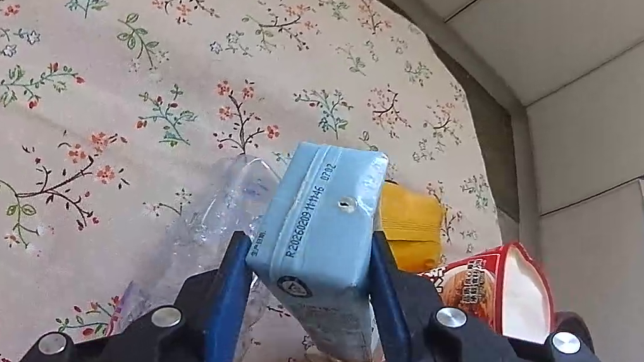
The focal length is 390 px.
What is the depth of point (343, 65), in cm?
33.8
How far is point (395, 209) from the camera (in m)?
0.28
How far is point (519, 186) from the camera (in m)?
1.00
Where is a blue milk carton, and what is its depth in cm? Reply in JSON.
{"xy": [324, 230], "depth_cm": 10.9}
